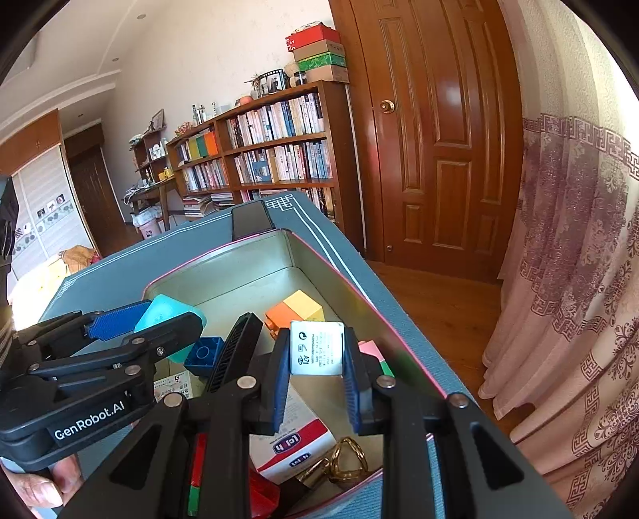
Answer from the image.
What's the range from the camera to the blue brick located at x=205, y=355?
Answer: Approximately 0.192 m.
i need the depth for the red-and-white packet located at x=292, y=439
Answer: Approximately 0.110 m.
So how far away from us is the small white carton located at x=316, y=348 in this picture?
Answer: Approximately 0.103 m.
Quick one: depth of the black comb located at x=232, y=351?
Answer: Approximately 0.172 m.
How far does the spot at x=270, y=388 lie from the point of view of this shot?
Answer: Approximately 0.073 m.
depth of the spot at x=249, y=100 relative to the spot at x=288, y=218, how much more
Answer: Approximately 0.700 m.
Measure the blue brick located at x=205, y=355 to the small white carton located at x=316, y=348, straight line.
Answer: Approximately 0.137 m.
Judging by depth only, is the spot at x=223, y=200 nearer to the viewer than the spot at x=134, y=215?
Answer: Yes.
